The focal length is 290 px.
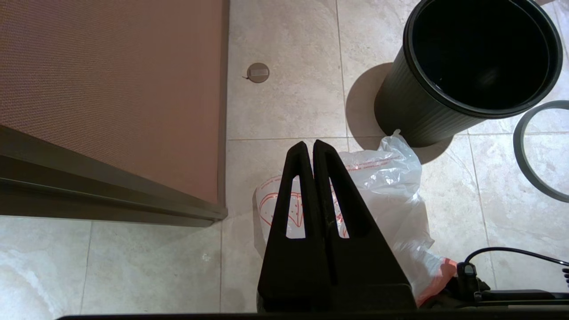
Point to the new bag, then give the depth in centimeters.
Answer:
[386, 186], 57.6 centimeters

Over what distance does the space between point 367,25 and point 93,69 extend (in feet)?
2.456

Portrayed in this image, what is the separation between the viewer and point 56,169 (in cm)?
18.8

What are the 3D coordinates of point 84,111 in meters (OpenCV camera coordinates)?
(-0.146, -0.040, 0.212)

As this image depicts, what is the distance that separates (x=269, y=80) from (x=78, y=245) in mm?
580

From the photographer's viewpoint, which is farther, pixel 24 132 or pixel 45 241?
pixel 45 241

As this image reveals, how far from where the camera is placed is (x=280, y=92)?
734 millimetres

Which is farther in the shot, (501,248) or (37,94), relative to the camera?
(501,248)

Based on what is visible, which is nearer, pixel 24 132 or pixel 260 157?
pixel 24 132

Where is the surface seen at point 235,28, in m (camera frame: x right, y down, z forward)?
(-0.127, -0.371, 0.782)

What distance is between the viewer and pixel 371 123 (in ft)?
2.348

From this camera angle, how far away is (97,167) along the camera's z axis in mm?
219

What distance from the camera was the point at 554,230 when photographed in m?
0.652

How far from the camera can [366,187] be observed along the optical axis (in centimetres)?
57.8

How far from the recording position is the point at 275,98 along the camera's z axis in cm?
72.9

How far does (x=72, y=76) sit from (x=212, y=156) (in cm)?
36.9

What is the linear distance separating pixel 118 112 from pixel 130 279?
0.493 metres

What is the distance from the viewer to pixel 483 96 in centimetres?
59.4
